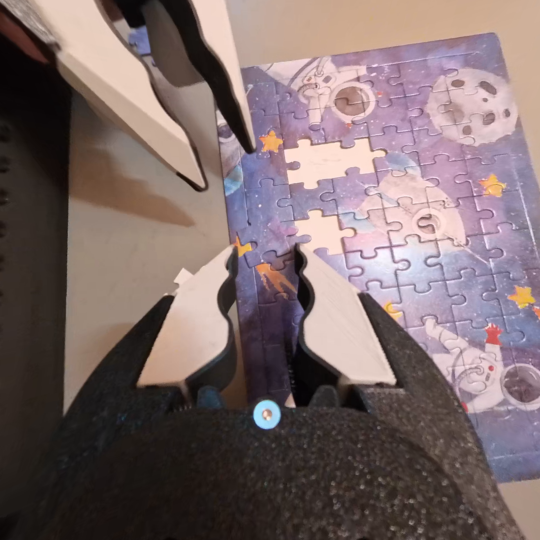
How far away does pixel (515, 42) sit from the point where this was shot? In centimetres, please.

17 centimeters

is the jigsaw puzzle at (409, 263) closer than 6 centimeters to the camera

no

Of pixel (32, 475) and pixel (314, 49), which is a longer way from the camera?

pixel (314, 49)

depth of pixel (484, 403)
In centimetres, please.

14 centimeters

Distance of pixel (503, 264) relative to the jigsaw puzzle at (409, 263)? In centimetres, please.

6 centimeters

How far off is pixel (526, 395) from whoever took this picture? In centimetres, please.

14 centimeters

